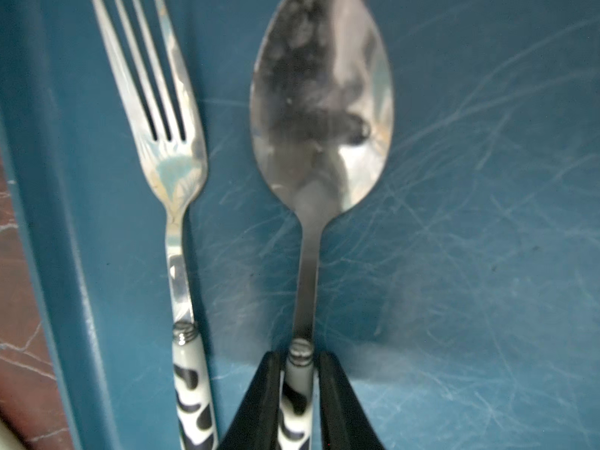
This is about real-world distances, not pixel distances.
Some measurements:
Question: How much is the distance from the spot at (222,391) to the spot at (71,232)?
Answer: 3.3 inches.

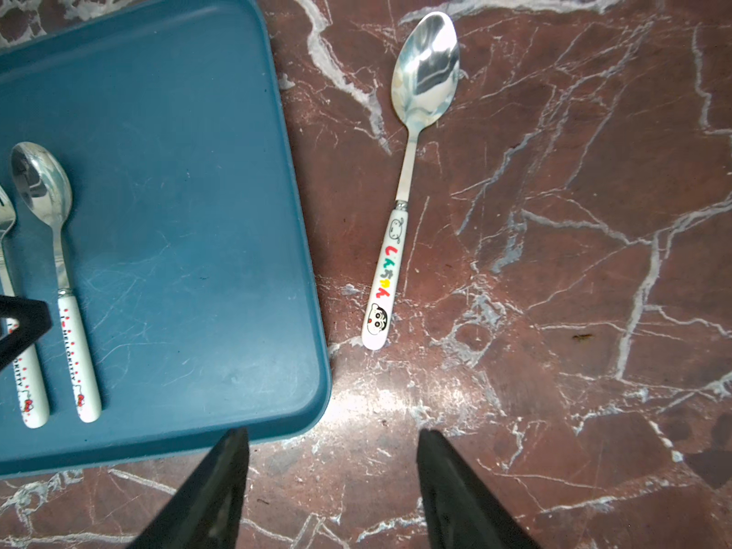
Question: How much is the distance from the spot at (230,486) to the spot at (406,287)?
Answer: 5.7 inches.

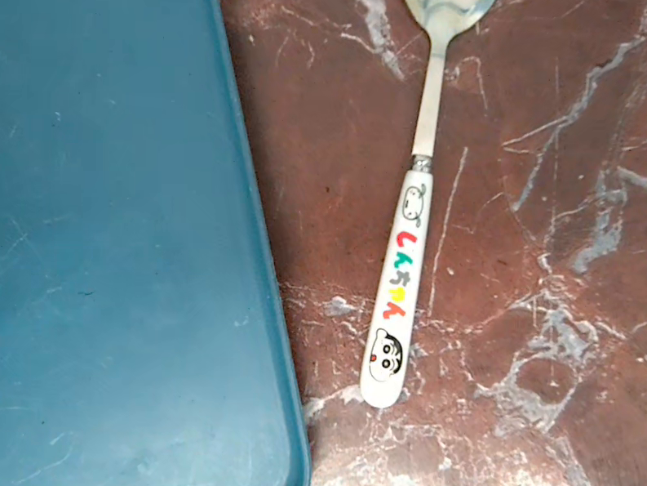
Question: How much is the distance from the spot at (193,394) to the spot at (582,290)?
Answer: 6.0 inches.

